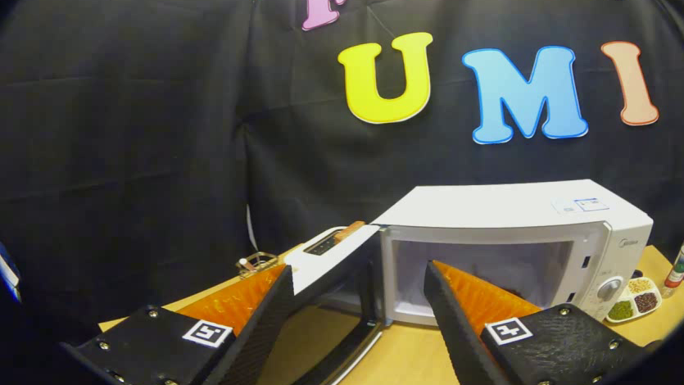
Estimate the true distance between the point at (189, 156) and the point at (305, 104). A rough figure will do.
46 cm
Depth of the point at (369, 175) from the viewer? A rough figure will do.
80 cm
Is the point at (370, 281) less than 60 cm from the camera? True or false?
true
